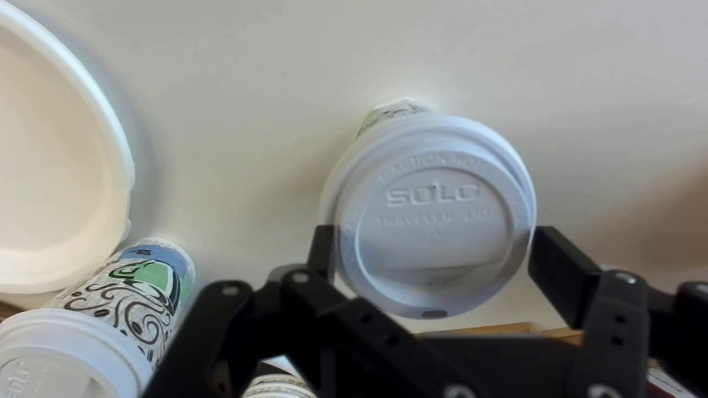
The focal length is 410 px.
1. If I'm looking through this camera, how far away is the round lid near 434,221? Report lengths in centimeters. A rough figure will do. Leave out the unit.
16
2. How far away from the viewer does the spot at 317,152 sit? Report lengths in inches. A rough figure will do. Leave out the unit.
12
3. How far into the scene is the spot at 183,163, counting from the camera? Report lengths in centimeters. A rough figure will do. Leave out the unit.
30
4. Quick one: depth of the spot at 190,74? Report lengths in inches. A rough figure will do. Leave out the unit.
11
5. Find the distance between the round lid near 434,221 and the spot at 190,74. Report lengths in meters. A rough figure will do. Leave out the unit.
0.20
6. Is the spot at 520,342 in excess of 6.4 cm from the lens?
yes
